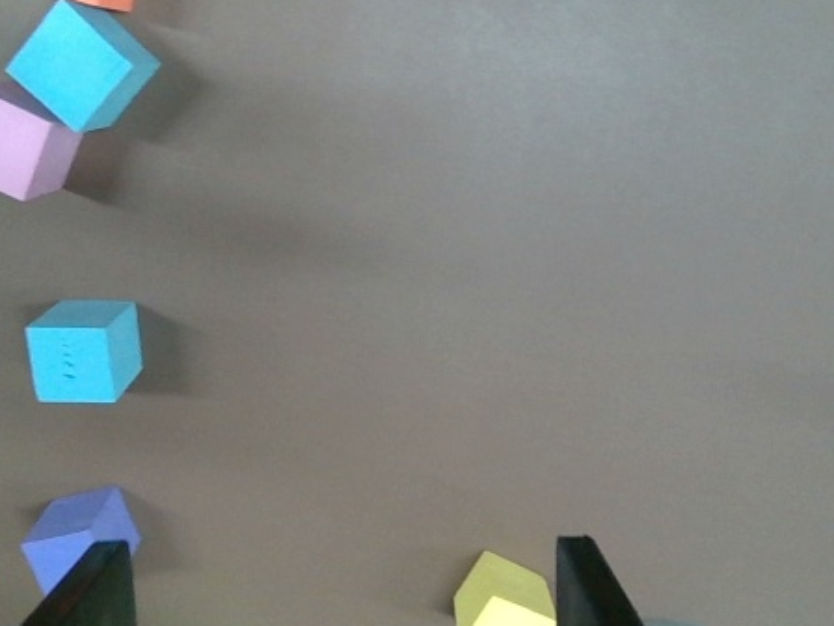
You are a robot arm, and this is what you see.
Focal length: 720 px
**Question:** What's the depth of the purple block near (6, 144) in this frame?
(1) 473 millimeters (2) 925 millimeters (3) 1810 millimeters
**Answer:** 1

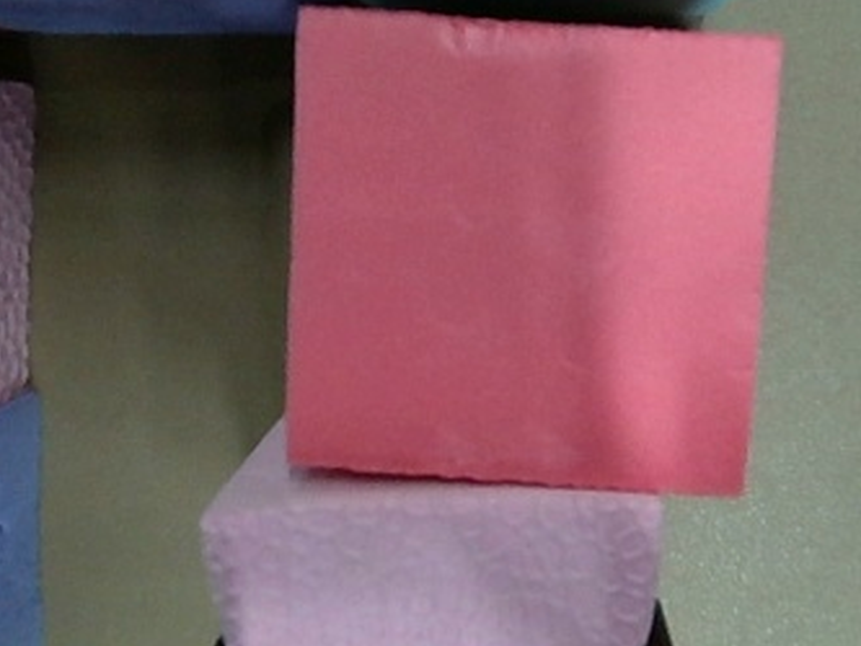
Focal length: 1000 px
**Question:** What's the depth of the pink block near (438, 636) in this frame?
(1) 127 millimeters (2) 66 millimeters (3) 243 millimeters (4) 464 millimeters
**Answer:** 1

